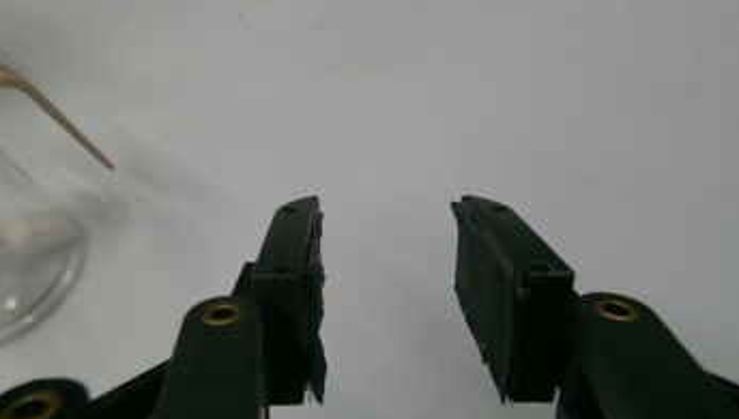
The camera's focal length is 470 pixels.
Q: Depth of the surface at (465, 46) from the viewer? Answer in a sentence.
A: Its depth is about 29.5cm.
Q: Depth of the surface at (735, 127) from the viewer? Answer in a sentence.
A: Its depth is about 23.2cm.
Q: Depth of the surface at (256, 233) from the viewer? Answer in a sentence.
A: Its depth is about 22.8cm.
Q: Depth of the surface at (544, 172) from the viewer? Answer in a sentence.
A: Its depth is about 22.9cm.
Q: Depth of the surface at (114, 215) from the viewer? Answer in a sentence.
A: Its depth is about 24.7cm.
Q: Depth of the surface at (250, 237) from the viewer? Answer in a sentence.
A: Its depth is about 22.7cm.
